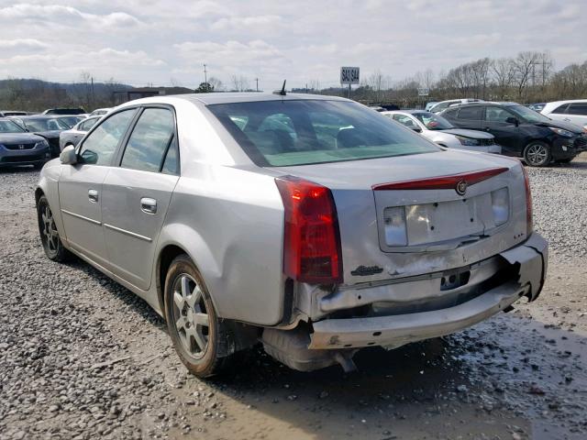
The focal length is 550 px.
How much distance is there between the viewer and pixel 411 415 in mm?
2898

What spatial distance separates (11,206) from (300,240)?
28.6ft

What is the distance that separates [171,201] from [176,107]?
74cm

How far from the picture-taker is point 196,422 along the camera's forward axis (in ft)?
9.43

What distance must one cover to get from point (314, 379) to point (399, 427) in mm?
672

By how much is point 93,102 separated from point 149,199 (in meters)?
57.8

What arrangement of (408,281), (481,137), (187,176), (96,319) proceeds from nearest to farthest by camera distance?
1. (408,281)
2. (187,176)
3. (96,319)
4. (481,137)

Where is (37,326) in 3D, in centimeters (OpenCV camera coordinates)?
(-192, 80, 412)

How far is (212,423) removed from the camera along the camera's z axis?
286 centimetres

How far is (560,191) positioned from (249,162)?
346 inches

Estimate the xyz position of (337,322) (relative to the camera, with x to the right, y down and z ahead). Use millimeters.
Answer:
(200, 470, 2529)

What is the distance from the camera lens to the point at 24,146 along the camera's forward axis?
15195 mm

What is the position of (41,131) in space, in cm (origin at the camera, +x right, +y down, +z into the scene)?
(-846, -297, 1848)

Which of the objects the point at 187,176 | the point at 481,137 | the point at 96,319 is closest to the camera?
the point at 187,176

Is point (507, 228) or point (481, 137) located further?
point (481, 137)

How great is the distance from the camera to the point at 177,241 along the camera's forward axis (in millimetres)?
3143

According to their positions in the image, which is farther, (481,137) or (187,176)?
(481,137)

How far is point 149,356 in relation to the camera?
3646 mm

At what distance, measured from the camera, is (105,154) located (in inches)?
172

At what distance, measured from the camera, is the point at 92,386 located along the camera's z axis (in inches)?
128

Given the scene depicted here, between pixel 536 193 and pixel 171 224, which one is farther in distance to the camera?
pixel 536 193

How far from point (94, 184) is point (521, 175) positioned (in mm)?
3055

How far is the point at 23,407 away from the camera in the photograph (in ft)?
9.94
